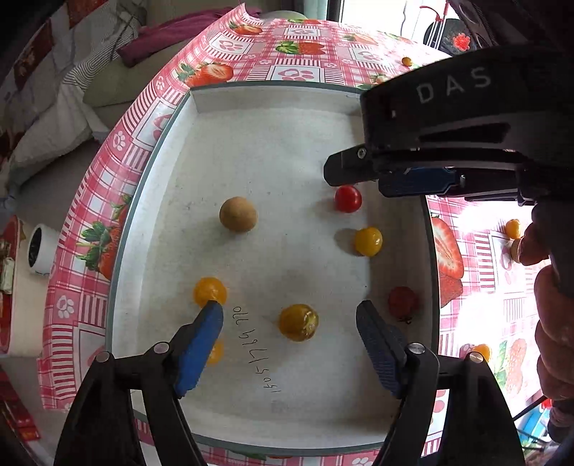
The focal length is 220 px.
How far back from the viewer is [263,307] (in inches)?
5.45

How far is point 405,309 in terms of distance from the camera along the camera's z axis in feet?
0.41

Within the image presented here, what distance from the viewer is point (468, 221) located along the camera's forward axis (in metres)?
0.17

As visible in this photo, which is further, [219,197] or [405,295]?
[219,197]

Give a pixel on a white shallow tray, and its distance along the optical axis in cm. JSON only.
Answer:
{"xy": [272, 104], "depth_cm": 19.6}

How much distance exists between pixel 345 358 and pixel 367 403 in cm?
4.0

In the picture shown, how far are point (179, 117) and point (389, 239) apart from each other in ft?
0.71

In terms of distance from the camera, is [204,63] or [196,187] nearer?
[196,187]

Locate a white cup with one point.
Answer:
[41,248]

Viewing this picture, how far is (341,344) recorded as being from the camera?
5.16 inches

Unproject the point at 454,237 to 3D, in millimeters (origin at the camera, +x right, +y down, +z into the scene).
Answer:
(149, -6, 159)

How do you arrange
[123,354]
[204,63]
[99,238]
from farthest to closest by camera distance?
[204,63] → [99,238] → [123,354]

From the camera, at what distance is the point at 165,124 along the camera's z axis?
0.19m

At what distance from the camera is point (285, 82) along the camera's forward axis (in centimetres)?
17.4

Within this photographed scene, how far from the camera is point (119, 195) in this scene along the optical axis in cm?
15.1

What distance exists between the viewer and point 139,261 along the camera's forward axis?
142 mm

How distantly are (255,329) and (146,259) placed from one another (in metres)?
0.10

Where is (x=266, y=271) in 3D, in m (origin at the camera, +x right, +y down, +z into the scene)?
(-0.015, 0.018, 0.146)

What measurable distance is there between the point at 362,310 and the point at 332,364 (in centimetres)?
5.2
